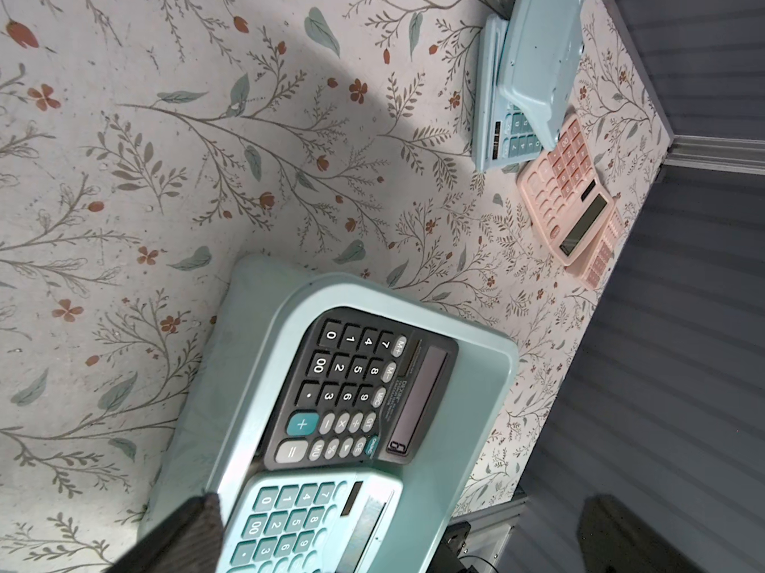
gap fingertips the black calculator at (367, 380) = 19.5 cm
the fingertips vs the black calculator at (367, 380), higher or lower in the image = lower
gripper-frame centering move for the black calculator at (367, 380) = left 2.0 cm; down 9.4 cm
